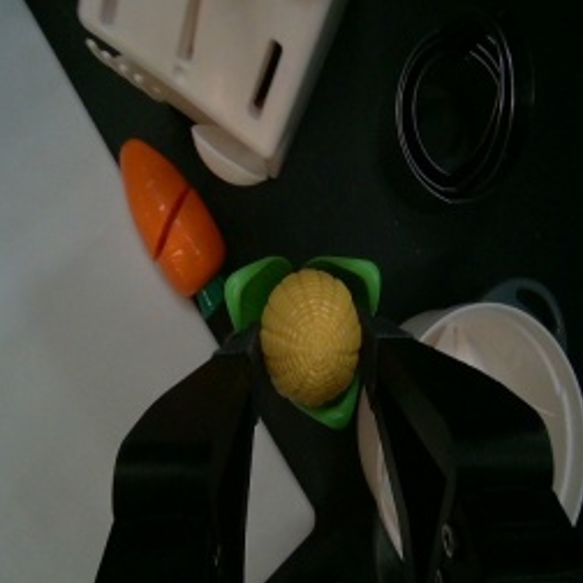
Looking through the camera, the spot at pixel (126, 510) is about 70 millimeters away.
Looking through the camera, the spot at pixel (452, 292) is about 232 millimeters away.
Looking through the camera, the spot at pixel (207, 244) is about 191 millimeters away.
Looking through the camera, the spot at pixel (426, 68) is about 205 millimeters away.
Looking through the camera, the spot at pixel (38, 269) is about 202 millimeters away.
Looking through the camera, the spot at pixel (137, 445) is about 73 millimeters away.
